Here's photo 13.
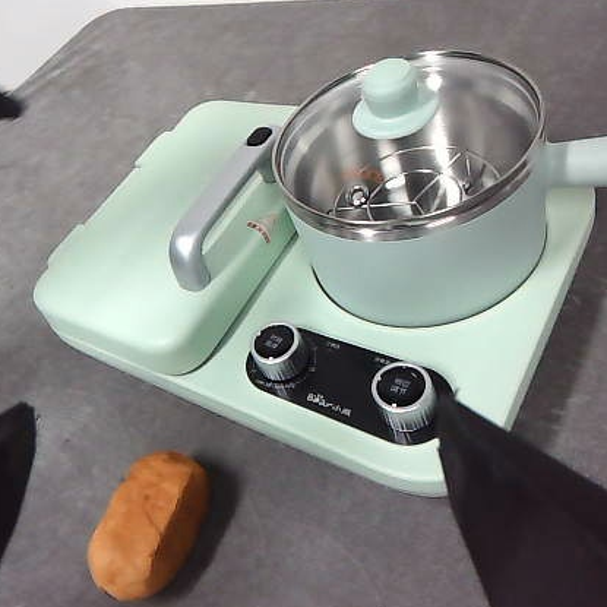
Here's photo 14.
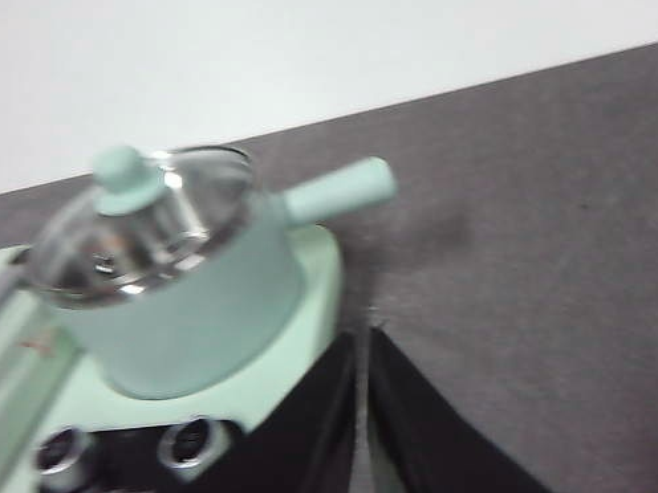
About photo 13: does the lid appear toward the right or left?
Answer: right
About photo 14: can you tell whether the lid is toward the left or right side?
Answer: left
